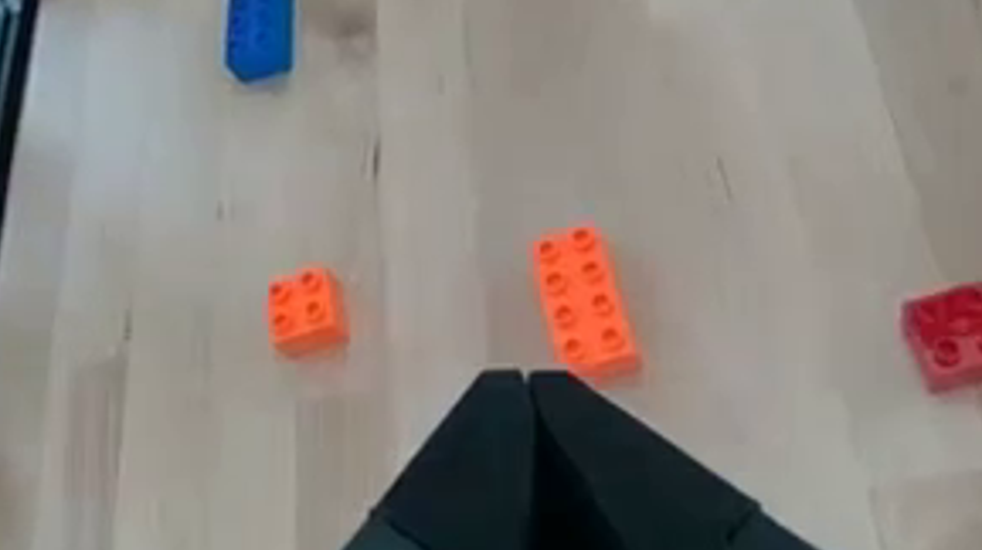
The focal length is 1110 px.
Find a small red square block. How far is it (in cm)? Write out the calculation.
Position in the image: (956, 327)
Endpoints: (947, 293), (974, 380)
Size in pixels = sqrt((974 - 947)^2 + (380 - 293)^2) = 91 px
True size ≈ 3.4 cm
Depth = focal length * true size / size in pixels = 1110 * 3.4 / 91 = 41.5 cm
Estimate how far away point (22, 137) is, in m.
0.664
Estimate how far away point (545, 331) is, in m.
0.488
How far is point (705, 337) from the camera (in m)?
0.462
